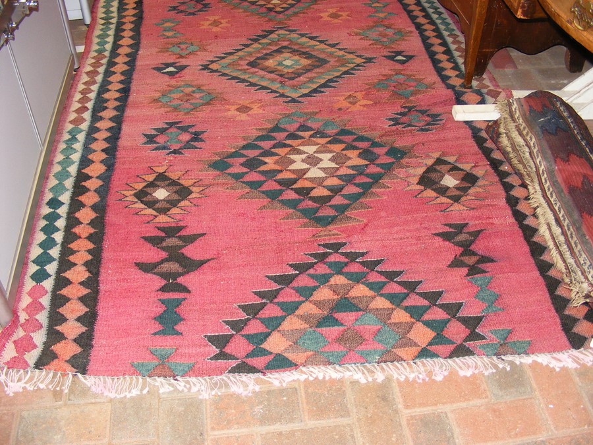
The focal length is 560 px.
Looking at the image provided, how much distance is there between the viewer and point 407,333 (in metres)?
1.80

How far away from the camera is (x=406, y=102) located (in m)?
2.74

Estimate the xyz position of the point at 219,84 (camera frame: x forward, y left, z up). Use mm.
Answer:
(2877, 391, 701)

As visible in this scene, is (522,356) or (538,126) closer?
(522,356)

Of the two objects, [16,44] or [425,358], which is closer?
[425,358]

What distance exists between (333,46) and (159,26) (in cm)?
105

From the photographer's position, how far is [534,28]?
2.77 m

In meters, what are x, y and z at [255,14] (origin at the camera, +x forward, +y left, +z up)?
(3.49, 0.25, 1.28)

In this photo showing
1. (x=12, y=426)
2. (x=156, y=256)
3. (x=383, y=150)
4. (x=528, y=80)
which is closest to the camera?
(x=12, y=426)

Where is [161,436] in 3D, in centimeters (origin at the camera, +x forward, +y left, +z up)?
(160, 38, -60)

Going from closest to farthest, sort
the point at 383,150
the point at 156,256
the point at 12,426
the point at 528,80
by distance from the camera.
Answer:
1. the point at 12,426
2. the point at 156,256
3. the point at 383,150
4. the point at 528,80

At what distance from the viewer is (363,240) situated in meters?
2.07

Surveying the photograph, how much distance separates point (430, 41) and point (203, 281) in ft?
6.78

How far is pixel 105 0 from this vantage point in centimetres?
362

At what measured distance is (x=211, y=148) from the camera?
2492 millimetres

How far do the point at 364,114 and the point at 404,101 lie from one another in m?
0.23

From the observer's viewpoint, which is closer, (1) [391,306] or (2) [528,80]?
(1) [391,306]

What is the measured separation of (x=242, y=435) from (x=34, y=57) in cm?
171

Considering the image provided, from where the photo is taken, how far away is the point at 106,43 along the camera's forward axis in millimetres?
3199

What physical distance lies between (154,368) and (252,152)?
1.09m

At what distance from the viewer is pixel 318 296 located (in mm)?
1896

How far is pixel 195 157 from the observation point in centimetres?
244

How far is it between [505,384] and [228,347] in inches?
33.7
